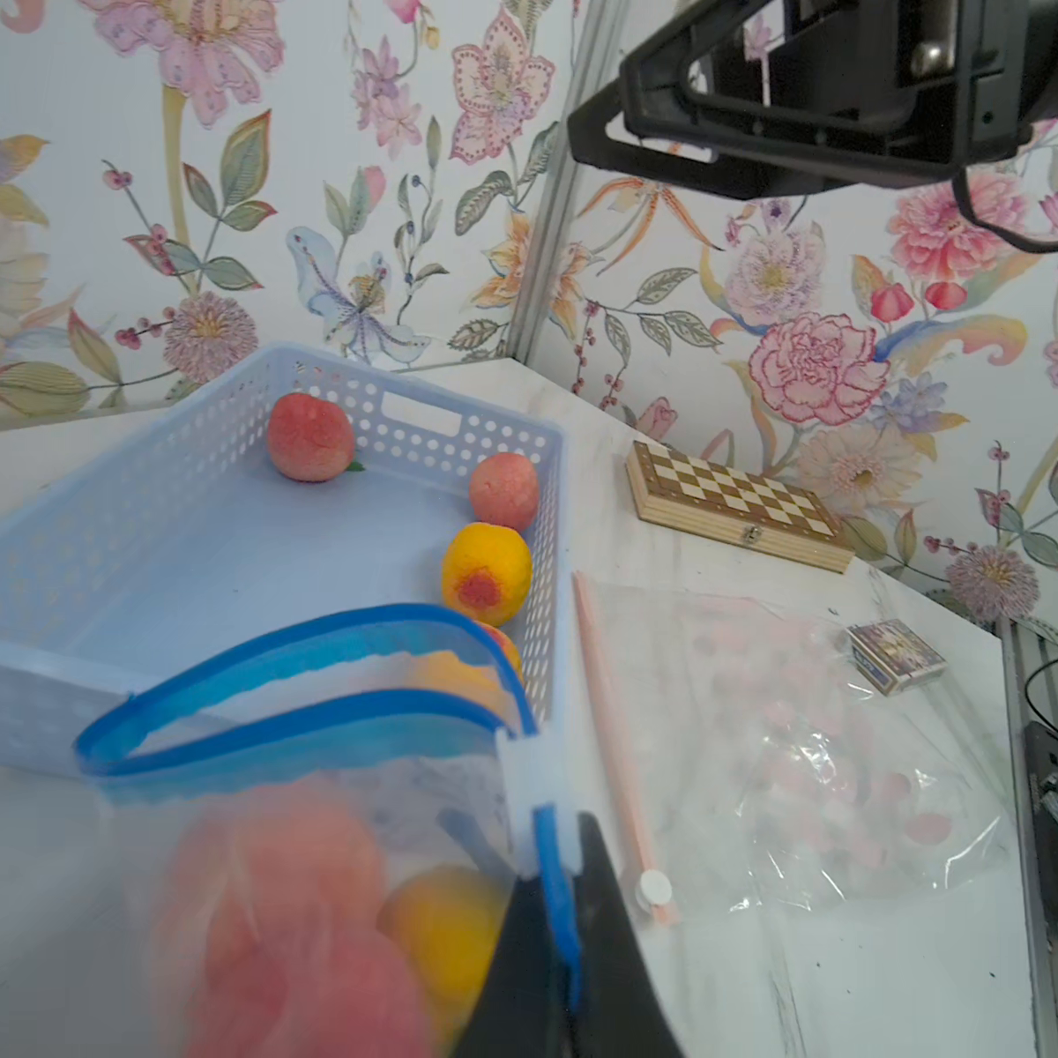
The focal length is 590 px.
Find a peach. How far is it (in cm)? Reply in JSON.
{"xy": [311, 435], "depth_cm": 44.5}
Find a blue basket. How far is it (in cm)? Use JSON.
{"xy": [176, 553], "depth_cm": 37.2}
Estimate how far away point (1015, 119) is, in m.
0.138
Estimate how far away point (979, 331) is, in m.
0.638
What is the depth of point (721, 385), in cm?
80.4
